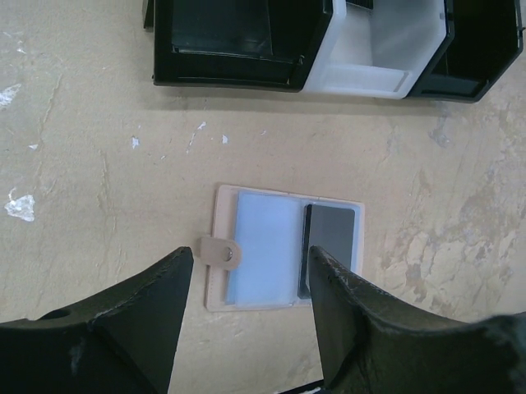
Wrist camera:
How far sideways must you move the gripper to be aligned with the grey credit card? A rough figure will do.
right 0.07 metres

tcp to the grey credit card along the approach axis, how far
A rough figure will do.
0.10 metres

